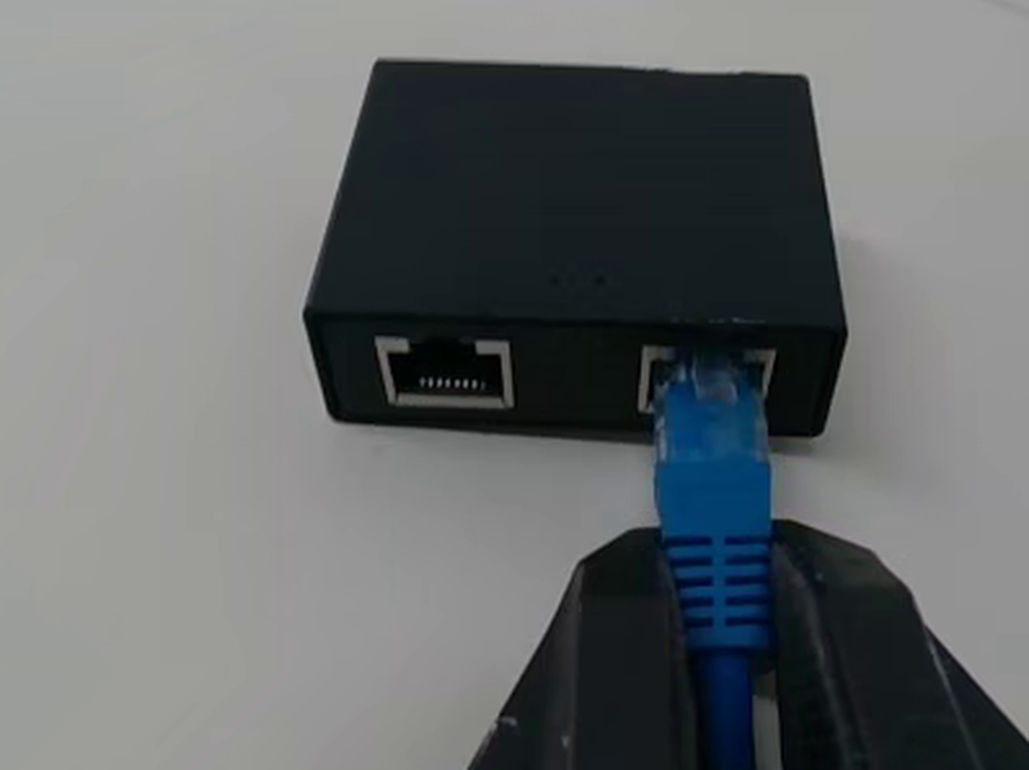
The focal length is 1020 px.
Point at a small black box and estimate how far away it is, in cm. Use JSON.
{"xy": [551, 228], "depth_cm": 10.9}
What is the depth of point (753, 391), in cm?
10.9
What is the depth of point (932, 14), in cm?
20.1
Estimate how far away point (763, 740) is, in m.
0.090
